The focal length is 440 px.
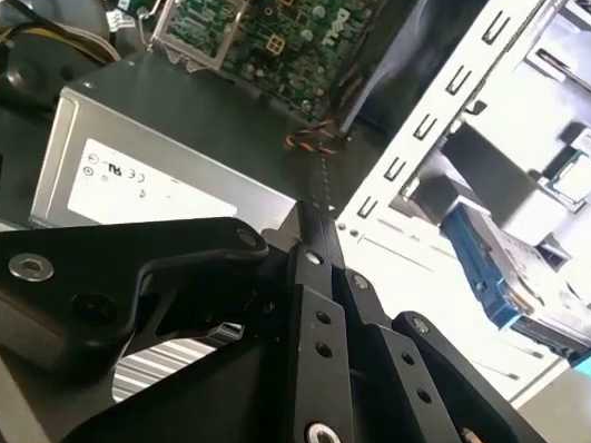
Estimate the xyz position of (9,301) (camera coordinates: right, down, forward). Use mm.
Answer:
(-42, 12, 63)

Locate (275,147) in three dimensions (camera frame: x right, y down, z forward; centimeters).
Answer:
(-1.2, -4.5, 27.2)

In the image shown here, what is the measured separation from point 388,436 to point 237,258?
48mm

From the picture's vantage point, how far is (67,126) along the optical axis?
206 mm

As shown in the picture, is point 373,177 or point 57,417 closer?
point 57,417

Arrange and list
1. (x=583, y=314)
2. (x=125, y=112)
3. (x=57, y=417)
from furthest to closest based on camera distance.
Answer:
(x=583, y=314), (x=125, y=112), (x=57, y=417)

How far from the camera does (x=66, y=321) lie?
0.211ft

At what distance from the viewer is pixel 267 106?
343 millimetres

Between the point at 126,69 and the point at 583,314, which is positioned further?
the point at 583,314

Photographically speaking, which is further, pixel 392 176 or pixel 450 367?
pixel 392 176

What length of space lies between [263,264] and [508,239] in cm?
30.7

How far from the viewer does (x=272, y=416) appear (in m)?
0.068

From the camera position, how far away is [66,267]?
0.242ft

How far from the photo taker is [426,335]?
0.109m

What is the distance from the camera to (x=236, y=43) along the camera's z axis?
0.322 metres

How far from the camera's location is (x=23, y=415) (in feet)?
0.201

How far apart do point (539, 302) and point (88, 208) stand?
0.279 meters

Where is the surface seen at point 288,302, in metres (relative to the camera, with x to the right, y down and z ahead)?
(-0.001, 0.018, 0.096)

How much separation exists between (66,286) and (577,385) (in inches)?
83.09

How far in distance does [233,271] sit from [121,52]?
295 mm

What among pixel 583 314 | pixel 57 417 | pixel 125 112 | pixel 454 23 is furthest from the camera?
pixel 583 314

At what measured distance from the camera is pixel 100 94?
210 millimetres

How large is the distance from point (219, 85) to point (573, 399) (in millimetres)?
2035
